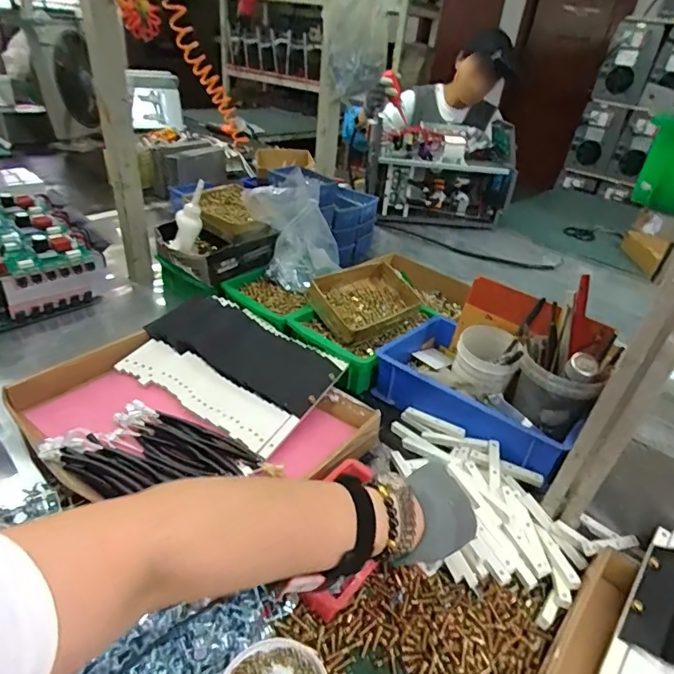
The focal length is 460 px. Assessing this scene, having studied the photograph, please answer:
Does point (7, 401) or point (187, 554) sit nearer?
point (187, 554)

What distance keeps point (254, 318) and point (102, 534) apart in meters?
0.620

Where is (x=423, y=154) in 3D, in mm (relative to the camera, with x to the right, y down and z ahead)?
(269, -570, 1451)

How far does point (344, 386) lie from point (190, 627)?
1.364ft

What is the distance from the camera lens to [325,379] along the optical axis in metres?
0.706

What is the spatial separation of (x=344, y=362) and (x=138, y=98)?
2418 millimetres

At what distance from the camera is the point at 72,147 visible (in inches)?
85.46

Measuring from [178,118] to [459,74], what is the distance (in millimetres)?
1625

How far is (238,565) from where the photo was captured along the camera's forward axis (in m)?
0.314

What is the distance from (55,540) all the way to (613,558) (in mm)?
542

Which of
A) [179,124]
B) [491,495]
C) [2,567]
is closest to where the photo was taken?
[2,567]

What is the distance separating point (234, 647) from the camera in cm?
43.1

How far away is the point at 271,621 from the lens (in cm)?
45.5

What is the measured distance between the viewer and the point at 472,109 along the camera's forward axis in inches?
66.77

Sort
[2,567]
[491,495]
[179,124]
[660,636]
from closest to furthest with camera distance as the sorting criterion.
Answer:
[2,567], [660,636], [491,495], [179,124]

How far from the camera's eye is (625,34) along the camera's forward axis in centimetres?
184.5

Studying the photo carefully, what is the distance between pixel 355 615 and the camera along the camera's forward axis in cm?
46.5

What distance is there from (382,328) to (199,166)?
3.352ft

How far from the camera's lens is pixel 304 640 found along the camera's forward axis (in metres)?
0.444

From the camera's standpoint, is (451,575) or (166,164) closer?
(451,575)

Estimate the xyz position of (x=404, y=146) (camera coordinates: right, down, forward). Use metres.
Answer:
(0.206, -0.582, 1.414)

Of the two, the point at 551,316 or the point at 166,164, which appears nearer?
the point at 551,316

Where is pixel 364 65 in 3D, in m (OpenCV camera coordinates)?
(0.064, -0.634, 1.081)
